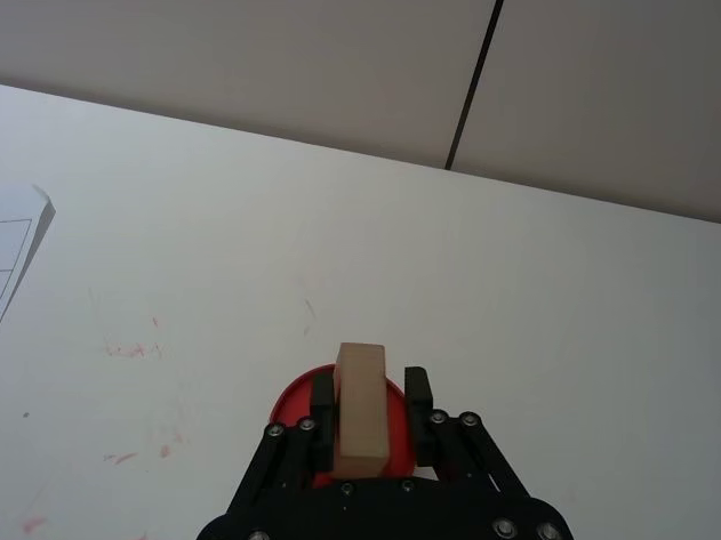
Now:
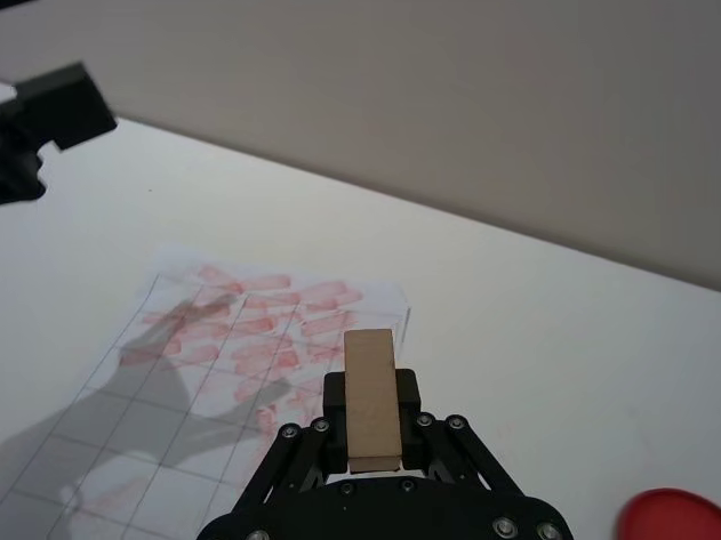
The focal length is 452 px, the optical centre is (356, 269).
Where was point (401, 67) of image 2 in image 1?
out of view
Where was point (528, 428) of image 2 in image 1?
[185, 315]
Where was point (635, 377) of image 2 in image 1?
[308, 244]
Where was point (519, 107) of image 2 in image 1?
out of view
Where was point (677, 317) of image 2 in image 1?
[354, 183]
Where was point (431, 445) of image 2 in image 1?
on the gripper
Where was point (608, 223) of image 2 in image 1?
[285, 96]
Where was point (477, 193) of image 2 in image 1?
[150, 80]
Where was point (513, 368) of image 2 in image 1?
[176, 256]
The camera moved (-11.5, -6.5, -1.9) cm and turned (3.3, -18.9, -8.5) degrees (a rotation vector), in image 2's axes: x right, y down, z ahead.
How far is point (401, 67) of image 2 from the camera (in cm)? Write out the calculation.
Match in image 1: out of view, so can't triangulate
Depth ≈ 33.0 cm
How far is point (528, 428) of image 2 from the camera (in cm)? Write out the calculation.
Match in image 1: (185, 315)
Lens distortion: small
With the camera's turn undone = (185, 315) rotated by (-3.3, 18.9, 8.5) degrees = (334, 324)
Parallax in x = 334 - 528 = -194 px
Pixels from centre = 334 - 356 = -22 px
Depth = (focal length * move right - pixels from centre * move ahead) / parallax = (452 * (-11.5) - (-22) * (-1.9)) / (-194) = (-5198 - 41.8) / (-194) = -5239.8 / (-194) = 27.0 cm
